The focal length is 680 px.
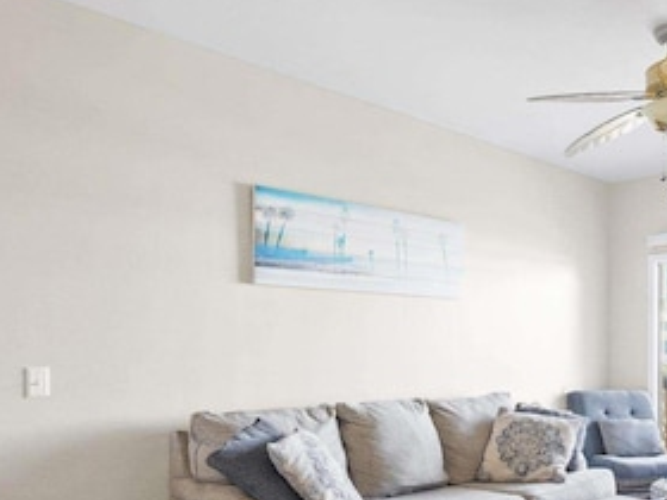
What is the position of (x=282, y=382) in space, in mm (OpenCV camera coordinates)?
(-240, 682, 3509)

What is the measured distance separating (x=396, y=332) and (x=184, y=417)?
1307mm

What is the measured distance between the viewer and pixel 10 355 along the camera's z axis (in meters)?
2.88

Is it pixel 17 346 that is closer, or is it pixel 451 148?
pixel 17 346

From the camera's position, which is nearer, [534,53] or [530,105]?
[534,53]

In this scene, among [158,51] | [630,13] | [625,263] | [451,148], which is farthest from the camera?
[625,263]

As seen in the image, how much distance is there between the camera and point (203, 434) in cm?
303

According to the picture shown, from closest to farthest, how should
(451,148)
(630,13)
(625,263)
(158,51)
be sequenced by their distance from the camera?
(630,13)
(158,51)
(451,148)
(625,263)

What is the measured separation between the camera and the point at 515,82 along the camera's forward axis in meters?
3.53

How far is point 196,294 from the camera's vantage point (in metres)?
3.32

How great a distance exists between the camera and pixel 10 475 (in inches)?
111

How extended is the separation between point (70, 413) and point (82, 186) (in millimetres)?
928

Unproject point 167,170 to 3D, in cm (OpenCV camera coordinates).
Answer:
(-70, -33, 332)

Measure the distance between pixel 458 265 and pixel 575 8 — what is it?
1.87m

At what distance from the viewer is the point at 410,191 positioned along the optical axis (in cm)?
413

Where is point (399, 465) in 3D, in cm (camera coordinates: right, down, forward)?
(33, 109, 331)

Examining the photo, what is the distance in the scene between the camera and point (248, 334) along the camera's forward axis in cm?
344

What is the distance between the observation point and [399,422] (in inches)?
136

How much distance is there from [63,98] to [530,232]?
2990 millimetres

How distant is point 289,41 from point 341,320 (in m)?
1.40

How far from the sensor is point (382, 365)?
3.87m

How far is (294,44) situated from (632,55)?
1565mm

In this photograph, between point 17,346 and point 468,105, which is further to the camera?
point 468,105
